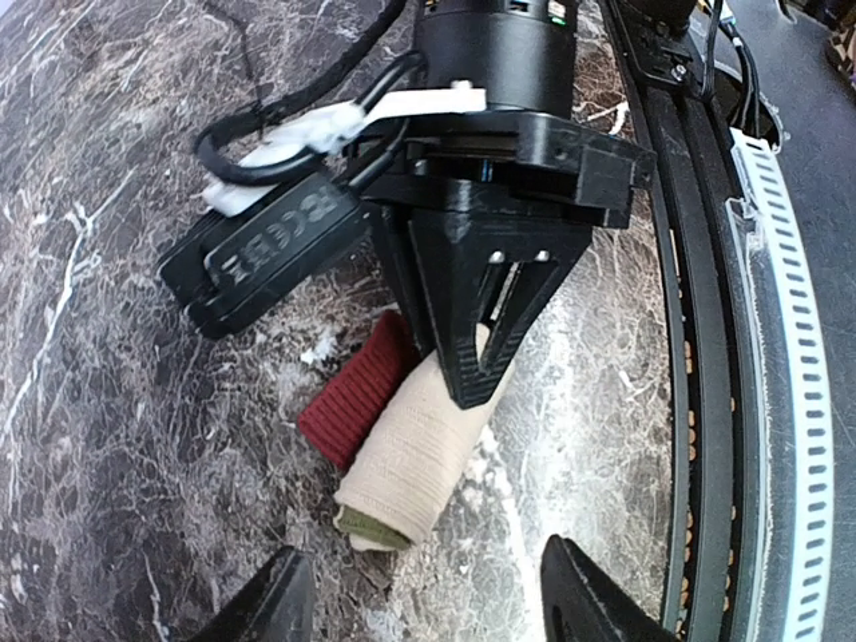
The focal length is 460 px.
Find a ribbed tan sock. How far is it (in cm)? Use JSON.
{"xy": [399, 482], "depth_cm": 15.3}
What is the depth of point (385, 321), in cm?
19.3
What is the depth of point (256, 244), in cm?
10.1
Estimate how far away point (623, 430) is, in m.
0.196
